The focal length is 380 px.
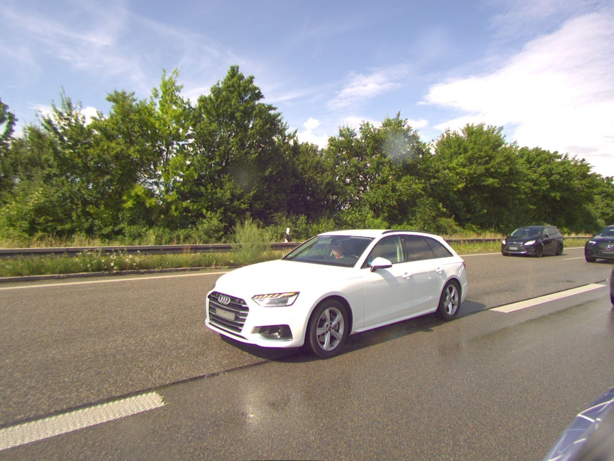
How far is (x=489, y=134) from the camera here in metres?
32.1

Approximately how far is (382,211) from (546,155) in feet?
77.4

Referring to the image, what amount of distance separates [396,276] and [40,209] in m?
14.2

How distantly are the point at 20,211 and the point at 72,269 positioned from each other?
15.5ft

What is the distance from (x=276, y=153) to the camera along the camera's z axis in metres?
20.5

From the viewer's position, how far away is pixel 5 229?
13.0 meters

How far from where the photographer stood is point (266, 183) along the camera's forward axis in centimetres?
1915

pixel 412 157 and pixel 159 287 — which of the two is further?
pixel 412 157

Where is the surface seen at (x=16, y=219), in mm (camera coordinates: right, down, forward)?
(-10520, -397, 13160)

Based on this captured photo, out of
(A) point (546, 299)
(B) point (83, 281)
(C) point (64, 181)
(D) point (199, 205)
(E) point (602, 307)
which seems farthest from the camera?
(D) point (199, 205)

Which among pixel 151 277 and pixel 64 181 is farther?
pixel 64 181

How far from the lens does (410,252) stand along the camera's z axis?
5.63 m

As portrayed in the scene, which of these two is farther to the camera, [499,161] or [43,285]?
[499,161]

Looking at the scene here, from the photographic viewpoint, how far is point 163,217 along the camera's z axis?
698 inches

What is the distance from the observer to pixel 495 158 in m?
33.1

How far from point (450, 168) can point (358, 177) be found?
326 inches

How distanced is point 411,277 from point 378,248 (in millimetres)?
652

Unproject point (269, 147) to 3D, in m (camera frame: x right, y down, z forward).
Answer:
(-1.88, -3.94, 18.74)

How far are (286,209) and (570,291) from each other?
15.3m

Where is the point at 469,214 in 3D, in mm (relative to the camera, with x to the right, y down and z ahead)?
(13258, -1274, 32173)

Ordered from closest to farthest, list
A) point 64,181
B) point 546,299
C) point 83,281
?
point 546,299, point 83,281, point 64,181

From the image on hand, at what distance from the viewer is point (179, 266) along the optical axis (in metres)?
12.4

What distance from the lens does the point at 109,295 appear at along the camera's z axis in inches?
294
